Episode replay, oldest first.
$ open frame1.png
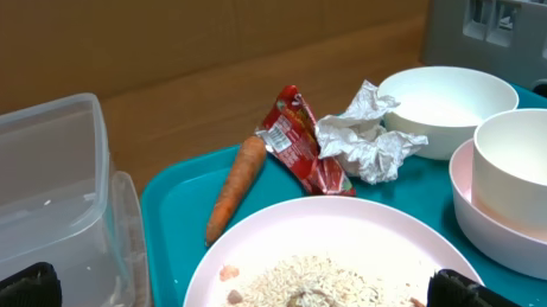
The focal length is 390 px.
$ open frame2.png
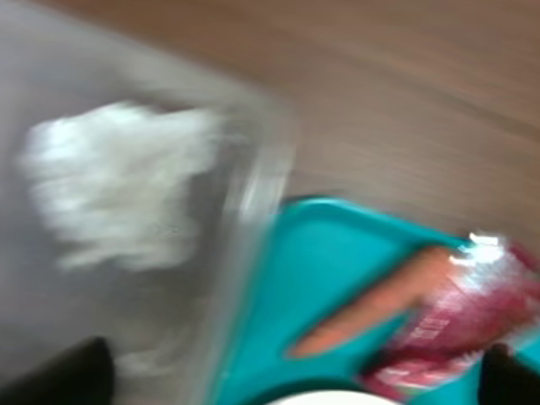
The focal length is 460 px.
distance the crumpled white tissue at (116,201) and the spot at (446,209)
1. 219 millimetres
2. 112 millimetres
1. 219 millimetres
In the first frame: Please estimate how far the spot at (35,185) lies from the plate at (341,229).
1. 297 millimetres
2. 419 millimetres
1. 297 millimetres
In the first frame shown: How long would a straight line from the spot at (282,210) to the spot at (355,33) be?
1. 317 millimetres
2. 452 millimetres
2. 452 millimetres
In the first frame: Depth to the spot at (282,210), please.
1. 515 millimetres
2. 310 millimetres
2. 310 millimetres
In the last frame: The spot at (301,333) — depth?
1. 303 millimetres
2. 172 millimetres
1. 303 millimetres
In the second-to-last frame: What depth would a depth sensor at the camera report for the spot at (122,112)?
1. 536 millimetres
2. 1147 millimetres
1. 536 millimetres
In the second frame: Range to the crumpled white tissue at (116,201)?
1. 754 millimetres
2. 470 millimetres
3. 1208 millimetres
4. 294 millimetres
4. 294 millimetres
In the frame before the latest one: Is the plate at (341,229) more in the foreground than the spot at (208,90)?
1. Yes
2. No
1. Yes
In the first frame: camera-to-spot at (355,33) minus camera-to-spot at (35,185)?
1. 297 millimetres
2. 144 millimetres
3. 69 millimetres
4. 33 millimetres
1. 297 millimetres
